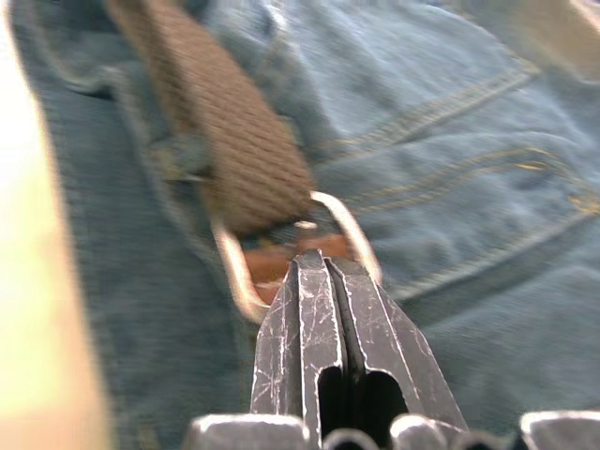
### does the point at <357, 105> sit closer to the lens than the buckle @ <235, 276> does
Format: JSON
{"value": false}

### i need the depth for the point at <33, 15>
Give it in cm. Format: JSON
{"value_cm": 15.9}

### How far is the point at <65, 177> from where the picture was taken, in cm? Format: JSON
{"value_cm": 12.6}

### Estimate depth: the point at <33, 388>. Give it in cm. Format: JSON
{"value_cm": 9.6}

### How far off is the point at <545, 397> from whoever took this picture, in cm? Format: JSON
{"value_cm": 11.5}

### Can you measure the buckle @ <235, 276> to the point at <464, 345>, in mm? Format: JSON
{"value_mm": 75}

